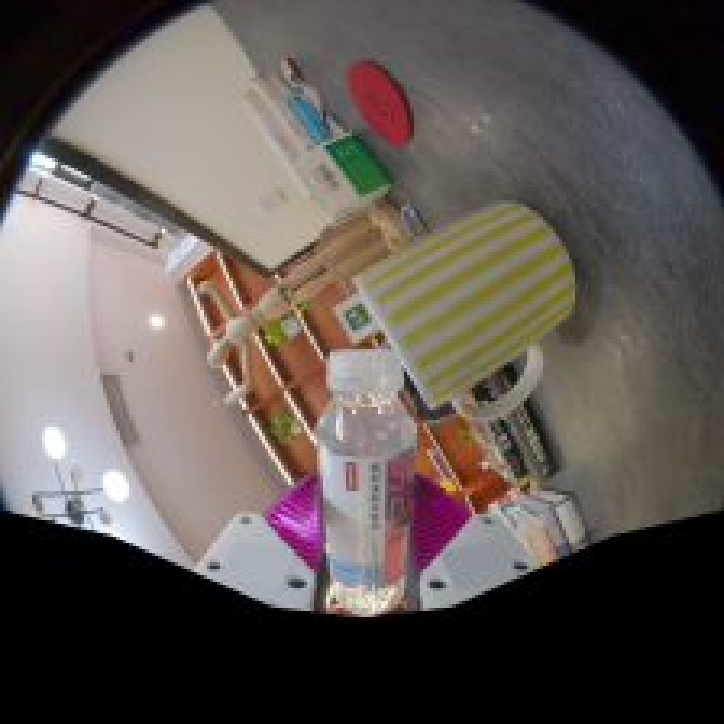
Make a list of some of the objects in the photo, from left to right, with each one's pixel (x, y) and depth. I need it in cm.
green potted plant: [286, 428]; 232.7 cm
green potted plant: [286, 328]; 225.7 cm
orange shelf: [292, 373]; 247.5 cm
green and white box: [340, 176]; 24.6 cm
green and white box: [353, 315]; 33.7 cm
wooden mannequin figure: [360, 253]; 34.2 cm
yellow striped mug: [483, 289]; 10.1 cm
black book: [499, 431]; 28.6 cm
black book: [521, 425]; 24.6 cm

